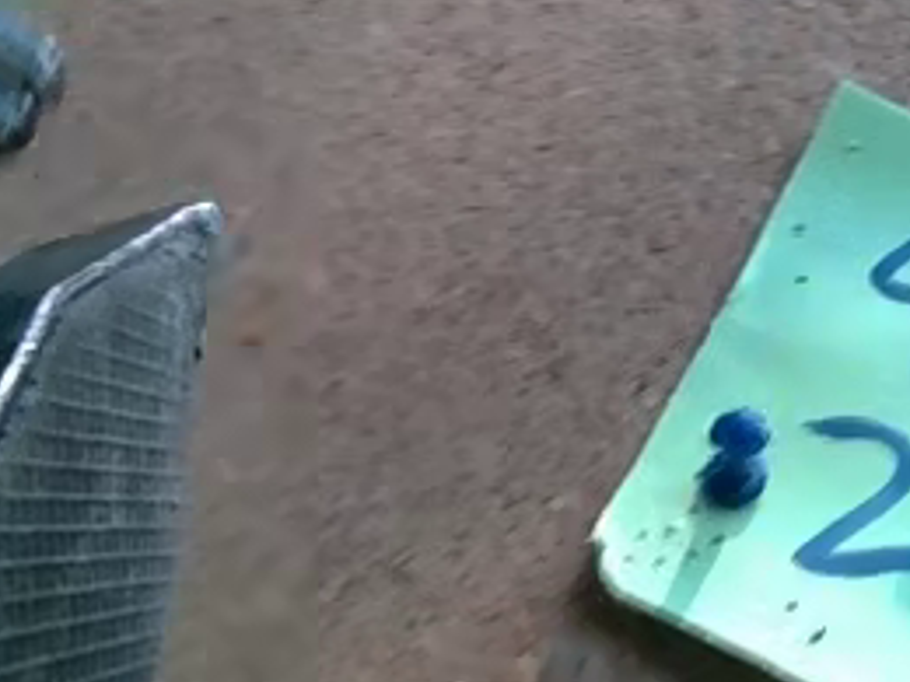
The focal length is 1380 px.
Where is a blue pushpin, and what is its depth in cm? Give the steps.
Position in the image: (733, 477)
Opposite edges: (729, 509), (737, 411)
Size in pixels = sqrt((737 - 729)^2 + (509 - 411)^2) = 98 px
Actual size ≈ 1.2 cm
Distance = focal length * actual size / size in pixels = 1380 * 1.2 / 98 = 16.9 cm
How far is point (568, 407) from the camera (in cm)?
17.0
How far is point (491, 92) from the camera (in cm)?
19.9
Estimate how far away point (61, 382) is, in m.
0.073
